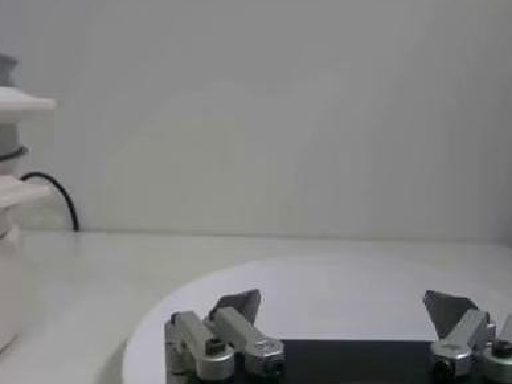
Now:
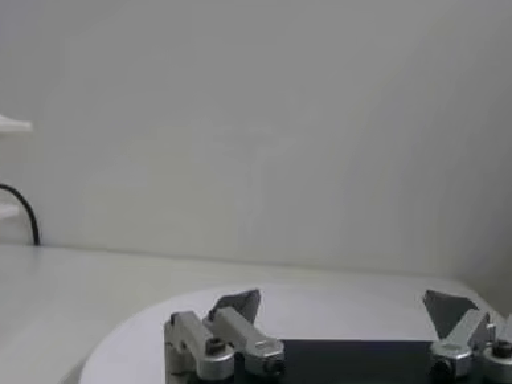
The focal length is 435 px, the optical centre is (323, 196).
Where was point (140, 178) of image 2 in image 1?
[171, 157]
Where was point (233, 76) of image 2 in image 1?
[256, 45]
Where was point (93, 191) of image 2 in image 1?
[125, 174]
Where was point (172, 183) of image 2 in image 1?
[203, 161]
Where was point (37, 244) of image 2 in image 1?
[77, 229]
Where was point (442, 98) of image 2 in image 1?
[478, 52]
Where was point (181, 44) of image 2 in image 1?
[201, 16]
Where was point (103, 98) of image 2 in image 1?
[128, 79]
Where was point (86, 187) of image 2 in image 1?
[119, 170]
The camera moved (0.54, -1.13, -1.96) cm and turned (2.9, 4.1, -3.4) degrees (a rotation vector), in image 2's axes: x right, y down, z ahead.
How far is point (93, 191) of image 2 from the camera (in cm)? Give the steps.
Same point in image 1: (125, 174)
Lens distortion: small
Corrected for the turn = (125, 174) rotated by (-2.9, -4.1, 3.4) degrees = (88, 183)
Disparity in y = 183 − 191 = -8 px, too small to triangulate
Depth by eye ≈ 61.4 cm
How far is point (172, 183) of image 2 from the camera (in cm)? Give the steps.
Same point in image 1: (203, 161)
Lens distortion: small
Corrected for the turn = (203, 161) rotated by (-2.9, -4.1, 3.4) degrees = (171, 174)
Disparity in y = 174 − 183 = -9 px, too small to triangulate
Depth by eye ≈ 62.1 cm
